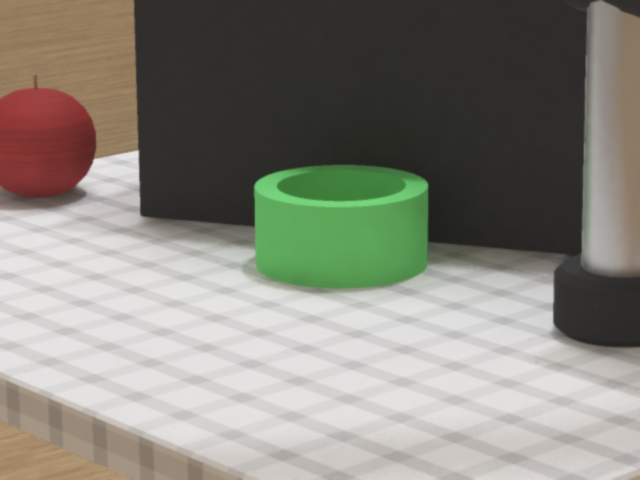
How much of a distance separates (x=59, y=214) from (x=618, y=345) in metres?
0.432

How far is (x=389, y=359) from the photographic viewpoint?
1169 millimetres

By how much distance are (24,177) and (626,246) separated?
458 millimetres

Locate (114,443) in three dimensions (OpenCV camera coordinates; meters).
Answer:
(-0.098, 0.098, 1.086)

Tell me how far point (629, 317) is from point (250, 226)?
0.327 meters

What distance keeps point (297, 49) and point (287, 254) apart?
146mm

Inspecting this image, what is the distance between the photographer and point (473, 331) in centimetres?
121.4

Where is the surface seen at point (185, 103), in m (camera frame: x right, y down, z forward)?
(-0.084, -0.085, 1.413)

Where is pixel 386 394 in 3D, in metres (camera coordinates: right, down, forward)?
(0.033, 0.076, 1.117)

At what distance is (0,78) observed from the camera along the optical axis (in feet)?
17.391

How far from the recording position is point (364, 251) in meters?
1.290

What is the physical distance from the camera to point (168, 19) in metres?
1.402

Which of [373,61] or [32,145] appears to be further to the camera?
[32,145]

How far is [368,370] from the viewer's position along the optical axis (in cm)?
115.3

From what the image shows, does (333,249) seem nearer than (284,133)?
Yes

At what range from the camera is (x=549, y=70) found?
1325 mm

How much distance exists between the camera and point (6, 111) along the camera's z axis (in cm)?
147.3

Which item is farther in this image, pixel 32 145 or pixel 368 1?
pixel 32 145

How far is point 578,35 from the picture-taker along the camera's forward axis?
1313 mm

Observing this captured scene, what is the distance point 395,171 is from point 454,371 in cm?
23.9

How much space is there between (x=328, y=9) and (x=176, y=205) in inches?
6.55
